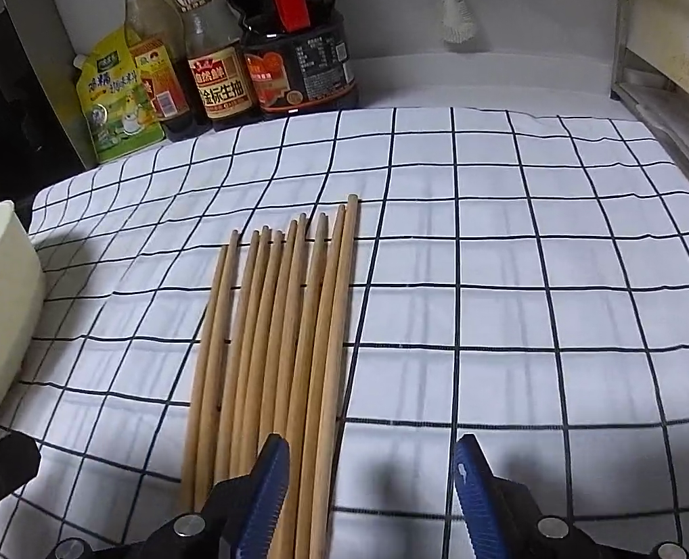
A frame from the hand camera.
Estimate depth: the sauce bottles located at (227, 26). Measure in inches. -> 14.2 in
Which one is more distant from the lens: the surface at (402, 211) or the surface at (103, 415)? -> the surface at (402, 211)
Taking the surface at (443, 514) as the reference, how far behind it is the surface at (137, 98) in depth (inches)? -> 12.9 in
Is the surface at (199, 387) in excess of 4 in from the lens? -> yes
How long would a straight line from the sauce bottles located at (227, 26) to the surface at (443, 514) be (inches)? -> 17.7 in
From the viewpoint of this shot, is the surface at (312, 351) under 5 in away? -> no
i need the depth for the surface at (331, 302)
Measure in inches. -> 8.5 in
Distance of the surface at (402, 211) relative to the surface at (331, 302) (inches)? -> 3.3 in
